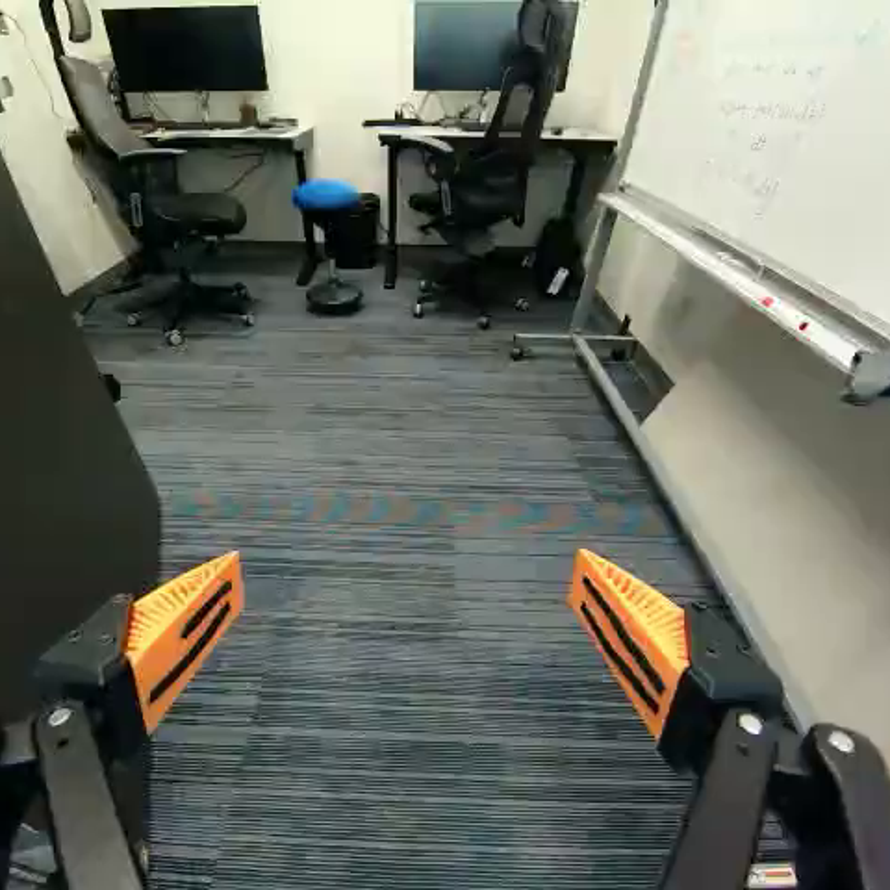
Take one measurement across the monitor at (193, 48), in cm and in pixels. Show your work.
Actual size ≈ 80.3 cm
Endpoints: (112, 50), (262, 47)
Size in the image = sqrt((262 - 112)^2 + (50 - 47)^2) = 150 px
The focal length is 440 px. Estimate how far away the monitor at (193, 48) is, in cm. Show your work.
Depth = focal length * actual size / size in the image = 440 * 80.3 / 150 = 235.5 cm
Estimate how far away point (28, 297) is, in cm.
77.3
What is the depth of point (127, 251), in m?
2.845
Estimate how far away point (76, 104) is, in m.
1.703
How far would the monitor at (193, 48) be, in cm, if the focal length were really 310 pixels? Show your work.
Depth = focal length * actual size / size in the image = 310 * 80.3 / 150 = 166.0 cm
